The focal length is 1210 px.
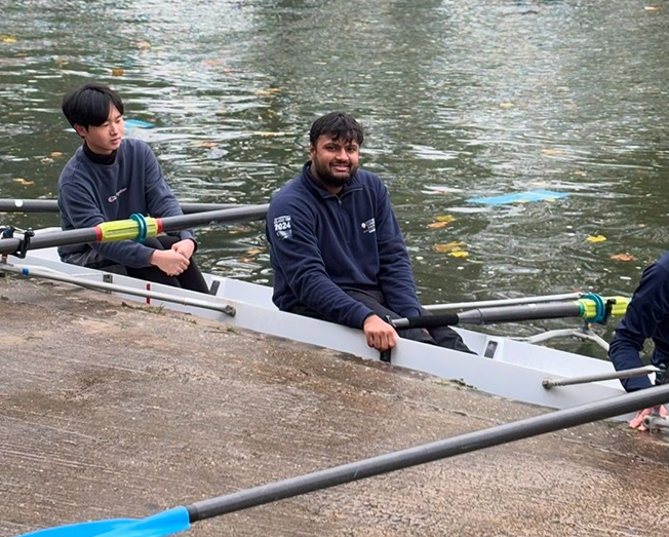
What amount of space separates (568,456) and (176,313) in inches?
94.5

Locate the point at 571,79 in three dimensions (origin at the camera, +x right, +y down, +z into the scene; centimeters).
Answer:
(281, -224, 1444)

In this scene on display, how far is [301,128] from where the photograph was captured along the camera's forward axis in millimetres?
12154

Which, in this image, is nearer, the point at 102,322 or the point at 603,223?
the point at 102,322

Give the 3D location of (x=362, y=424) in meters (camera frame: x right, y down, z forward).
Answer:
(0.11, 0.64, 4.95)

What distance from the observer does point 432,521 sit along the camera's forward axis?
4.20m

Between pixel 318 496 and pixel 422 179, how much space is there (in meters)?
6.32

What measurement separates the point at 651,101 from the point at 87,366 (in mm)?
9365

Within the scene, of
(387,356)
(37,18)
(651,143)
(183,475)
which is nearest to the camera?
(183,475)

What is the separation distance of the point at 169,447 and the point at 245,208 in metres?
2.64

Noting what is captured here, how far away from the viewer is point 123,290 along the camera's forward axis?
6.46 meters

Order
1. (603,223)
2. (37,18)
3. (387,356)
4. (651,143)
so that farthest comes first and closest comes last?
1. (37,18)
2. (651,143)
3. (603,223)
4. (387,356)

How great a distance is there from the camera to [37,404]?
5.01 m

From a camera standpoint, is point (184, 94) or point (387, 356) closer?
point (387, 356)

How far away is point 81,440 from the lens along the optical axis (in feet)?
15.4

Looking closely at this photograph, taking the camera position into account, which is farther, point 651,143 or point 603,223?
point 651,143

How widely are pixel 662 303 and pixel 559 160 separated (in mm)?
6401

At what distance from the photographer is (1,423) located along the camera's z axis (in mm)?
4826

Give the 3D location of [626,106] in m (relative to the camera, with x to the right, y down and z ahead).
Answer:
(3.13, -1.74, 13.06)

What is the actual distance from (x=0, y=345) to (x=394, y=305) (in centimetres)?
189

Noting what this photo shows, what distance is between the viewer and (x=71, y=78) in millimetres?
14298

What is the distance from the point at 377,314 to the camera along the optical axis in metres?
5.78

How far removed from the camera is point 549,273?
324 inches
